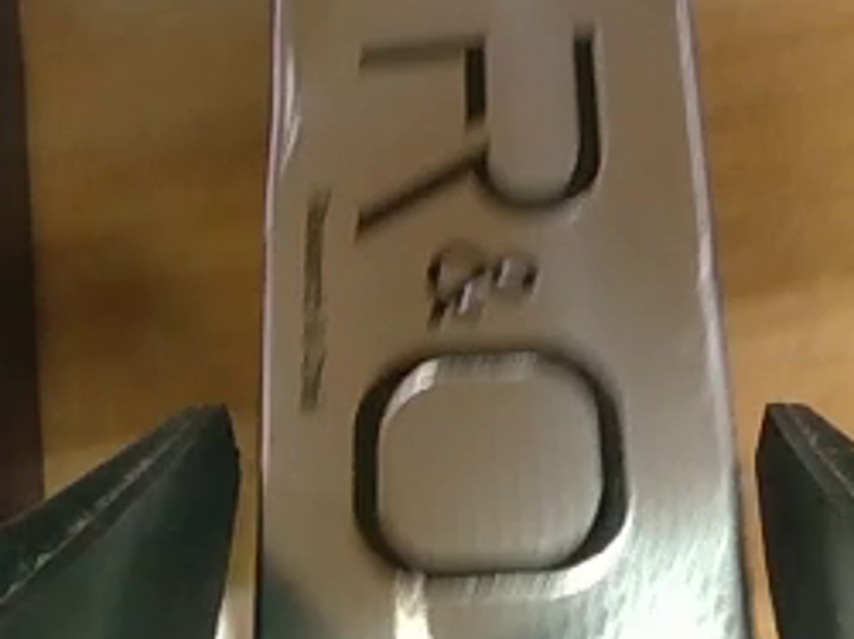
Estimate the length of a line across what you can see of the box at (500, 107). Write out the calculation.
True size: about 4.2 cm
Edge pixels: (278, 107), (695, 107)
Apparent size = 695 - 278 = 417 px
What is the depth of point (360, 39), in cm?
14.0
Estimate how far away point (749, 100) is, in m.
0.189
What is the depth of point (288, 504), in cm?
12.6
